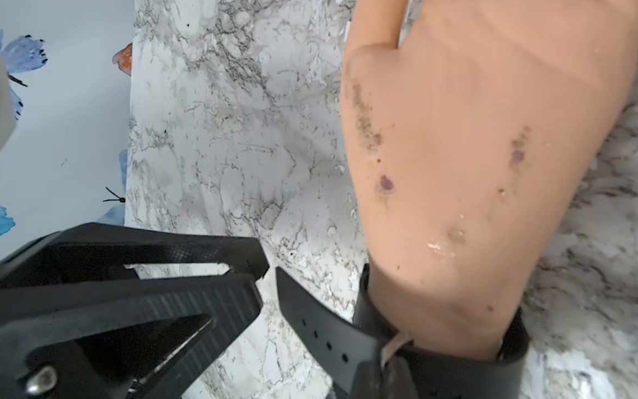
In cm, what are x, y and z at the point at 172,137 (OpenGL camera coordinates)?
(-14.9, 6.3, -41.1)

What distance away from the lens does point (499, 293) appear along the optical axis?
94 mm

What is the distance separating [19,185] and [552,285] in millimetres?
660

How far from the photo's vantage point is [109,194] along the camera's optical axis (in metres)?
0.622

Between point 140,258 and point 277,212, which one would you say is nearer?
point 140,258

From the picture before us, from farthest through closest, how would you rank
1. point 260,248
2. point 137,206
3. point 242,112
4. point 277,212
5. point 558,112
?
point 137,206 → point 242,112 → point 277,212 → point 260,248 → point 558,112

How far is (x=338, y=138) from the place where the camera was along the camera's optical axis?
199 millimetres

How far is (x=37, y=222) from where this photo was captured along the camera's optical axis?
58.8cm

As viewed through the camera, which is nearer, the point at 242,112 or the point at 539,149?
the point at 539,149

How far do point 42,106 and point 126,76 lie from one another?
0.108 meters

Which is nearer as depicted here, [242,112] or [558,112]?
[558,112]

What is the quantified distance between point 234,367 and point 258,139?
0.167m

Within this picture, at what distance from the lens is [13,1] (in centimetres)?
51.3

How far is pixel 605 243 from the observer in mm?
103

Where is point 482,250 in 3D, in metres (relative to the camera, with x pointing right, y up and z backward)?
(0.043, -0.012, -0.092)

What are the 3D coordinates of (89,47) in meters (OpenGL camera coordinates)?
(-0.320, 0.204, -0.564)

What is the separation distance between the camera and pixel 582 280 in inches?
4.28

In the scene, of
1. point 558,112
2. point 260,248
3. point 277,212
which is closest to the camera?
point 558,112

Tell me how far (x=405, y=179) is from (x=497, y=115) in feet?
0.096

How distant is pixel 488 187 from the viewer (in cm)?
9.0

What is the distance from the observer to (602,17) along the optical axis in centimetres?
7.7

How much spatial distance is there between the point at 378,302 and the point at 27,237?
63.5 centimetres

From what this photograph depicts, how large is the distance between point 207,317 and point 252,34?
197 millimetres
